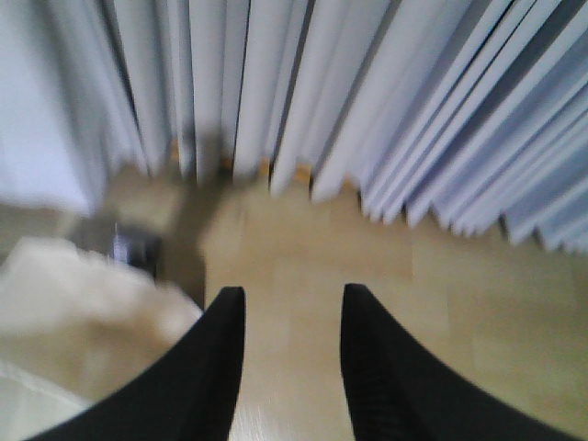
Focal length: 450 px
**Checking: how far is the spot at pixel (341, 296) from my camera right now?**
125 centimeters.

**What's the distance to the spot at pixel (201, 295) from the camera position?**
119 centimeters or so.

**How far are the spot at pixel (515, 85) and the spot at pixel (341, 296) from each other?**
Roughly 67 centimeters.

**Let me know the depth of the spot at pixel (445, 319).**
About 127 centimeters.

